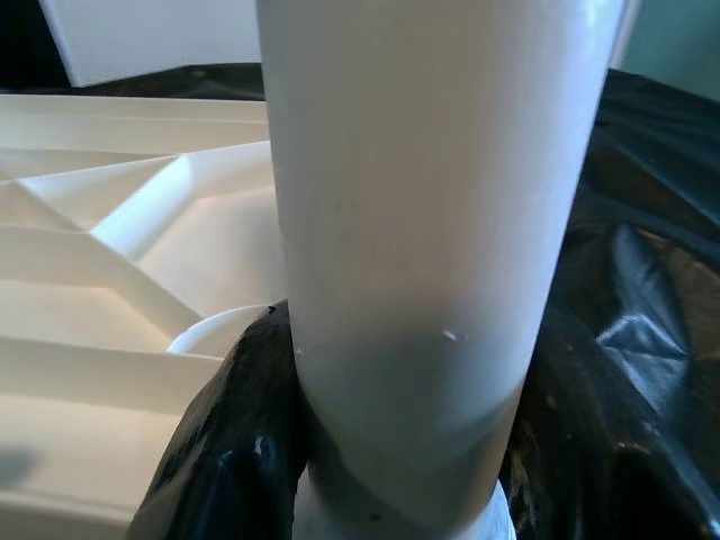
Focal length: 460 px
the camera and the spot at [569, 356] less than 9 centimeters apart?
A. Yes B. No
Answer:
A
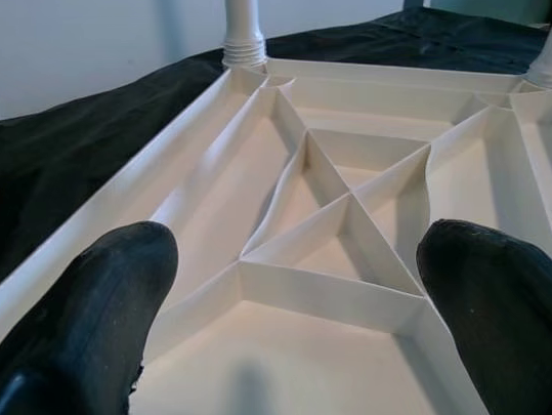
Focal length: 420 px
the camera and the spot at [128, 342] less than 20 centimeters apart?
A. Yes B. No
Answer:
A
